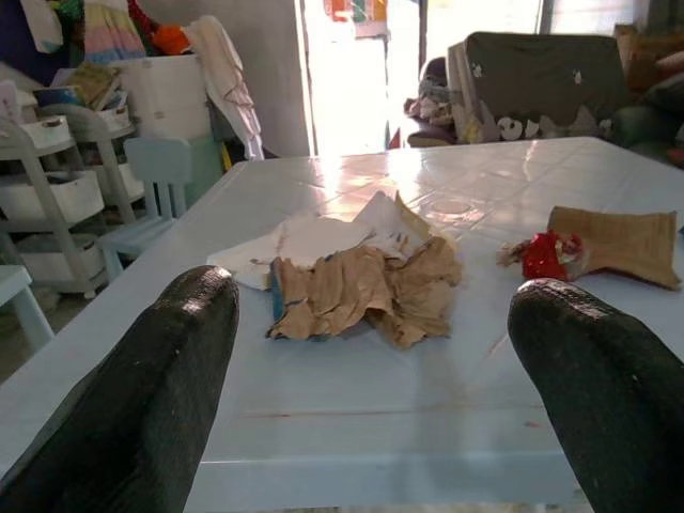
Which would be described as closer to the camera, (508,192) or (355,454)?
(355,454)

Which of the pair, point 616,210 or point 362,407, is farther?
point 616,210

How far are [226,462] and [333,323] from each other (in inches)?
4.46

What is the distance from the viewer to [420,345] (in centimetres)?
31.3

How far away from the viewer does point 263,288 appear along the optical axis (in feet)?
1.283

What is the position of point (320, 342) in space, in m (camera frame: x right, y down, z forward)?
(-0.017, 0.065, 0.323)

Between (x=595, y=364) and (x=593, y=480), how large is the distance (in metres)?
0.021

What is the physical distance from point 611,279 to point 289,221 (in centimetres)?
34.3

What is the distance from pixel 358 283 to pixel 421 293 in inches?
1.99

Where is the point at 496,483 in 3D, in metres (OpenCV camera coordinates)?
(0.081, 0.121, 0.230)

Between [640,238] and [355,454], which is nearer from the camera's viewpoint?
[355,454]

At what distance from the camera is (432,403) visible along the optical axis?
0.863ft

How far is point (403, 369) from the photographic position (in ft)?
0.957

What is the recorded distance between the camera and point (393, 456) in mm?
232

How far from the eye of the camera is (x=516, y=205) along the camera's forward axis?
1.912 ft

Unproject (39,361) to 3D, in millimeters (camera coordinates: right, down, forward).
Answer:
(-230, 80, 327)

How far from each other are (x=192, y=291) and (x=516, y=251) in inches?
13.55

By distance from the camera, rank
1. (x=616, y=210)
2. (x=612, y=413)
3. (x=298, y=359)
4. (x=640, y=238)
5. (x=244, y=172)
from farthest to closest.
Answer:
1. (x=244, y=172)
2. (x=616, y=210)
3. (x=640, y=238)
4. (x=298, y=359)
5. (x=612, y=413)

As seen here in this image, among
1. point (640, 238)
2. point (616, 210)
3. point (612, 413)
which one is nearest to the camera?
point (612, 413)

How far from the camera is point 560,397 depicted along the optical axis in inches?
3.31

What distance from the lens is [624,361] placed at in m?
0.068

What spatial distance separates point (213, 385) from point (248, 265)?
1.157 ft

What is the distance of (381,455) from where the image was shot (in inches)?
9.19
